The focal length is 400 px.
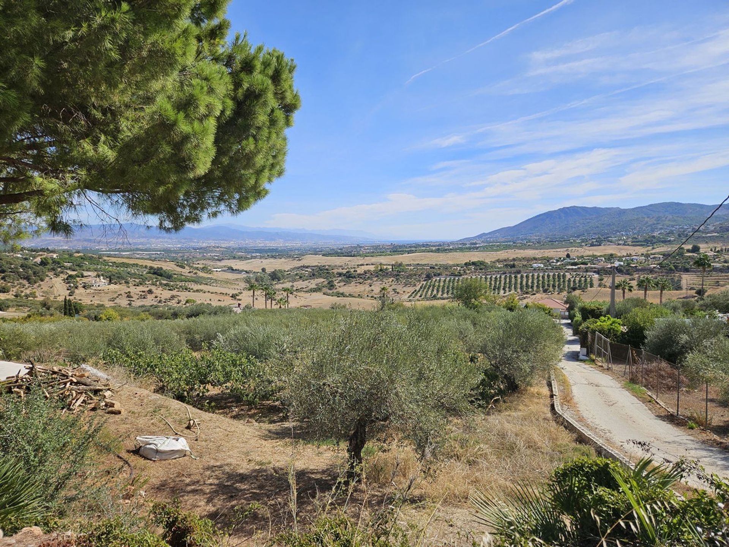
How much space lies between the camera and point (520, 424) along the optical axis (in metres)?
11.3

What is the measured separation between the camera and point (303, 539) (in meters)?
2.75

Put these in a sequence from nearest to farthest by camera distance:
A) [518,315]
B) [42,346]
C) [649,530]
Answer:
[649,530] < [42,346] < [518,315]

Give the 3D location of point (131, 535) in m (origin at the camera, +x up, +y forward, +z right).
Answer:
(-1.86, 2.81, -1.65)

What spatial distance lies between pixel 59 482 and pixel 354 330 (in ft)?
14.6

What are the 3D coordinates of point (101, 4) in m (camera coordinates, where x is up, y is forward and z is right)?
(2.91, 4.27, -2.84)

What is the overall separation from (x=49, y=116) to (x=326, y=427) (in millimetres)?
5865

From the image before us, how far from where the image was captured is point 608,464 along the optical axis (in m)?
3.57

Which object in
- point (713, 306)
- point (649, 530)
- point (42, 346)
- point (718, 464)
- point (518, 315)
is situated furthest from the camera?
point (713, 306)

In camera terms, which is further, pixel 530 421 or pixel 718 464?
pixel 530 421

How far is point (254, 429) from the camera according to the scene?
33.9 ft

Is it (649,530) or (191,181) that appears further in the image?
(191,181)

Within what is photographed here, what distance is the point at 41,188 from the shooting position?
470 cm

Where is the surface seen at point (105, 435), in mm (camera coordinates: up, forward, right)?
(-2838, 6934, -4535)

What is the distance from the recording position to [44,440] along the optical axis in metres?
4.41

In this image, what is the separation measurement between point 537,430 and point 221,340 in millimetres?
12905

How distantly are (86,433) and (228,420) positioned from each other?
5336mm

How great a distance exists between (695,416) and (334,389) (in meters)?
12.5

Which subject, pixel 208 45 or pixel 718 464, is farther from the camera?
pixel 718 464

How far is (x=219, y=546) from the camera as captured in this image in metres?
3.16

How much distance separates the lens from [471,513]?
4.23 m

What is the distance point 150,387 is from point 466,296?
1741 inches

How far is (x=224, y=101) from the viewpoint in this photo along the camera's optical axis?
19.6 feet
